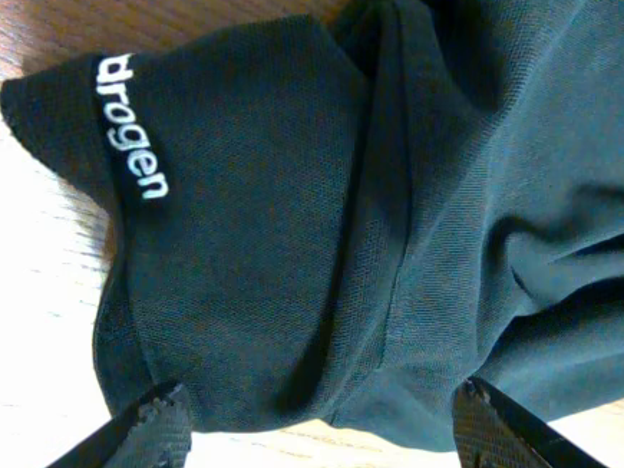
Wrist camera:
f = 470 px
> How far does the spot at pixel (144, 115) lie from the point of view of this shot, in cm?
Somewhere near 11.3 centimetres.
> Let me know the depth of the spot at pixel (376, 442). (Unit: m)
The depth is 0.216 metres.
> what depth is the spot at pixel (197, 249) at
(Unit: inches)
Roughly 5.0 inches from the viewpoint.
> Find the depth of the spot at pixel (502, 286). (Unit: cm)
Estimated at 18.4 centimetres.
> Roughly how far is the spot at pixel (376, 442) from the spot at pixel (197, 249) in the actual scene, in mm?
It's about 143 millimetres.
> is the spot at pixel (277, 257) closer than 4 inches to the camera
No.
